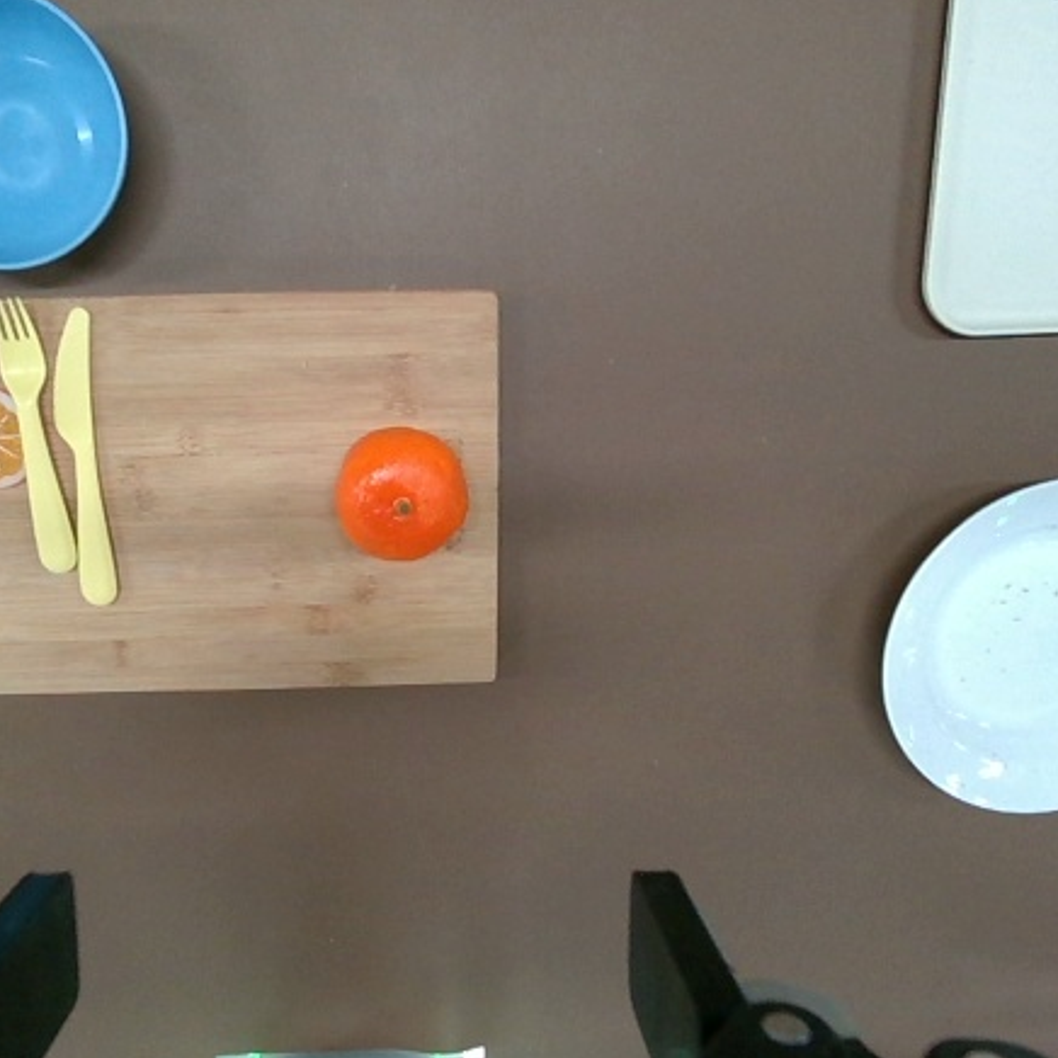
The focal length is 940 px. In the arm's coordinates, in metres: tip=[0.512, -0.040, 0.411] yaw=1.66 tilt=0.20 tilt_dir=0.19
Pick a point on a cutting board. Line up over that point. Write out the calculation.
Cutting board: at (231, 399)
Where the gripper would land: (381, 470)
Gap right in the image ≈ -0.086 m
Gap up in the image ≈ 0.032 m
Image right, in the arm's axes = (cos(yaw), sin(yaw)) = (cos(1.66), sin(1.66)) = (-0.089, 0.996)
Image up, in the arm's axes = (-sin(yaw), cos(yaw)) = (-0.996, -0.089)
Move = gap right × image right + gap up × image up = -0.086 × (-0.089, 0.996) + 0.032 × (-0.996, -0.089) = (-0.024, -0.089) m
New position = tip + move = (0.512, -0.040) + (-0.024, -0.089) = (0.488, -0.129) m
Length of the move = √((-0.024)² + (-0.089)²) = 0.092 m
Lined up before moving (within 0.02 m)? 0.092 ≥ 0.02, so no
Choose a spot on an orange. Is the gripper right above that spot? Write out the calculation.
Orange: at (399, 496)
Where the gripper would land: (381, 470)
Gap right in the image ≈ 0.009 m
Gap up in the image ≈ -0.014 m
Image right, in the arm's axes = (cos(yaw), sin(yaw)) = (cos(1.66), sin(1.66)) = (-0.089, 0.996)
Image up, in the arm's axes = (-sin(yaw), cos(yaw)) = (-0.996, -0.089)
Move = gap right × image right + gap up × image up = 0.009 × (-0.089, 0.996) + (-0.014) × (-0.996, -0.089) = (0.013, 0.010) m
New position = tip + move = (0.512, -0.040) + (0.013, 0.010) = (0.525, -0.030) m
Length of the move = √(0.013² + 0.010²) = 0.016 m
Lined up (within 0.02 m)? 0.016 < 0.02, so yes
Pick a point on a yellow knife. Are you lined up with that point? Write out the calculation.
Yellow knife: at (71, 391)
Where the gripper would land: (381, 470)
Gap right in the image ≈ -0.174 m
Gap up in the image ≈ 0.039 m
Image right, in the arm's axes = (cos(yaw), sin(yaw)) = (cos(1.66), sin(1.66)) = (-0.089, 0.996)
Image up, in the arm's axes = (-sin(yaw), cos(yaw)) = (-0.996, -0.089)
Move = gap right × image right + gap up × image up = -0.174 × (-0.089, 0.996) + 0.039 × (-0.996, -0.089) = (-0.023, -0.177) m
New position = tip + move = (0.512, -0.040) + (-0.023, -0.177) = (0.489, -0.217) m
Length of the move = √((-0.023)² + (-0.177)²) = 0.178 m
Lined up (within 0.02 m)? 0.178 ≥ 0.02, so no
